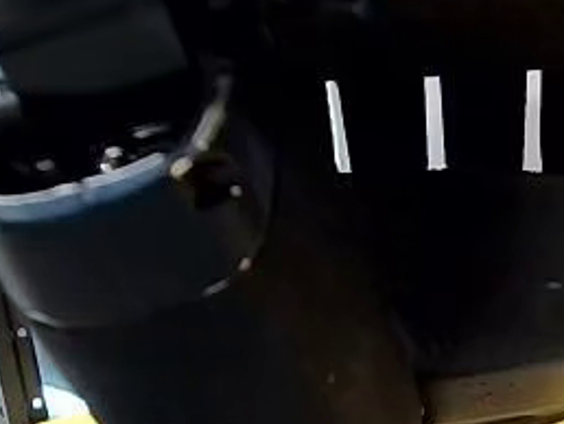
- pixel 167,374 further than 100 mm from cam
- No
- pixel 339,318 further than 50 mm from cam
- Yes
- pixel 55,217 further than 100 mm from cam
- No
- pixel 252,322 further than 40 mm from cam
- Yes
- pixel 269,289 further than 30 mm from cam
- Yes
- pixel 197,274 further than 30 mm from cam
- Yes
